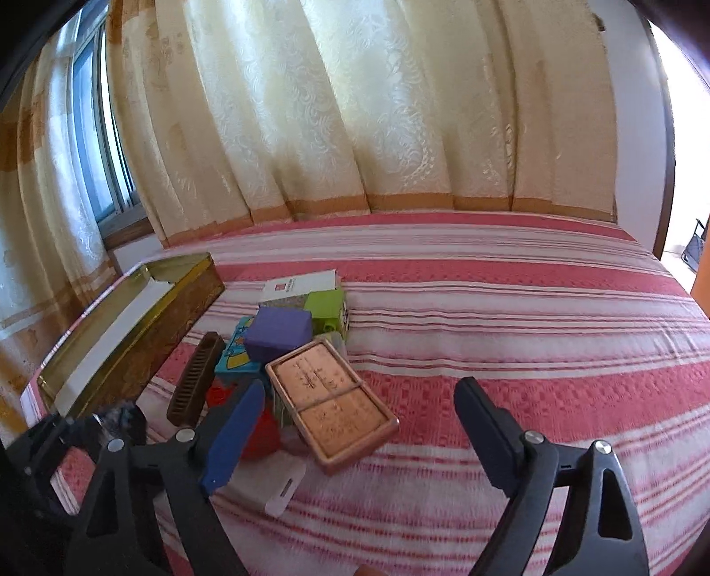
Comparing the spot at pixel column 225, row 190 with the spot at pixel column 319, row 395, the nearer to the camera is the spot at pixel column 319, row 395.
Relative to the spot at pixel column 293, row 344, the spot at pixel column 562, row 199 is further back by 21 cm.
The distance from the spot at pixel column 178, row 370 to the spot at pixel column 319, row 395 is 18 cm.
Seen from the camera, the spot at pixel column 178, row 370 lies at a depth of 22 cm.
